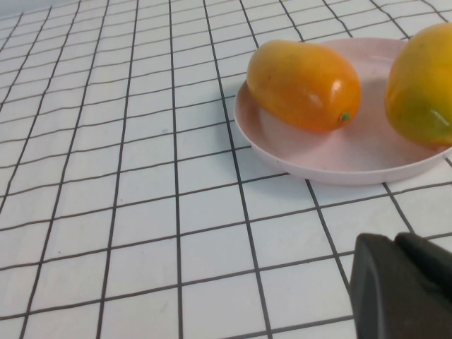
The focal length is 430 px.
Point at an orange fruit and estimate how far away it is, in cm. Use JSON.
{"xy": [304, 84], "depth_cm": 29.7}
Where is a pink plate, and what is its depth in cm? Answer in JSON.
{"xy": [332, 159], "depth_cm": 30.7}
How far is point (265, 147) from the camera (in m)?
0.33
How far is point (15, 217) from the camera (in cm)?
32.7
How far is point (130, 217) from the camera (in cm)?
30.4
